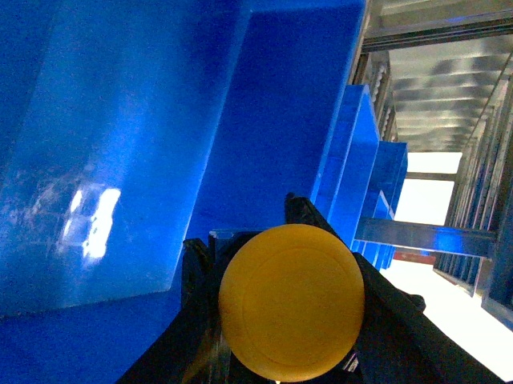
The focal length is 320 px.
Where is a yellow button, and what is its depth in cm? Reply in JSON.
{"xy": [291, 294], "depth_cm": 7.7}
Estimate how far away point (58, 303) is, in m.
0.307
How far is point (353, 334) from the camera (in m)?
0.079
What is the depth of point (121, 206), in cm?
35.6
